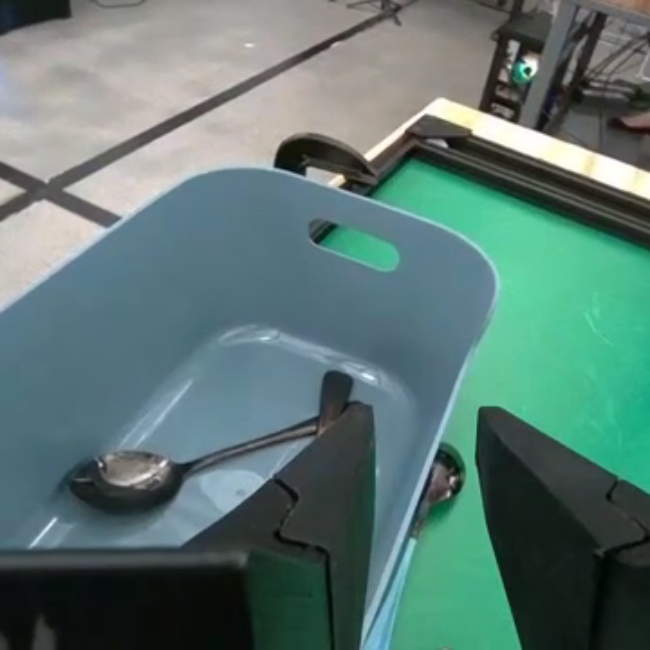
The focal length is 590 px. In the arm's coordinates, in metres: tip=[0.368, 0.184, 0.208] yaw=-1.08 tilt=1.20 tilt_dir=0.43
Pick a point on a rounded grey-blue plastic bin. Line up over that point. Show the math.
Rounded grey-blue plastic bin: pixel (242, 201)
Going straight down, the gripper lands: below the image
Error right in the image ≈ -0.074 m
Error up in the image ≈ 0.242 m
Image right, in the arm's axes = (cos(yaw), sin(yaw)) = (cos(-1.08), sin(-1.08)) = (0.471, -0.882)
Image up, in the arm's axes = (-sin(yaw), cos(yaw)) = (0.882, 0.471)
Move = error right × image right + error up × image up = -0.074 × (0.471, -0.882) + 0.242 × (0.882, 0.471) = (0.179, 0.179) m
New position = tip + move = (0.368, 0.184) + (0.179, 0.179) = (0.547, 0.363) m
Length of the move = √(0.179² + 0.179²) = 0.253 m
Lined up already (within 0.02 m)? 0.253 ≥ 0.02, so no
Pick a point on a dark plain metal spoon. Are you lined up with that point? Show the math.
Dark plain metal spoon: pixel (206, 459)
Going straight down, the gripper lands: below the image
Error right in the image ≈ -0.074 m
Error up in the image ≈ 0.127 m
Image right, in the arm's axes = (cos(yaw), sin(yaw)) = (cos(-1.08), sin(-1.08)) = (0.471, -0.882)
Image up, in the arm's axes = (-sin(yaw), cos(yaw)) = (0.882, 0.471)
Move = error right × image right + error up × image up = -0.074 × (0.471, -0.882) + 0.127 × (0.882, 0.471) = (0.077, 0.125) m
New position = tip + move = (0.368, 0.184) + (0.077, 0.125) = (0.445, 0.309) m
Length of the move = √(0.077² + 0.125²) = 0.147 m
Lined up (within 0.02 m)? 0.147 ≥ 0.02, so no
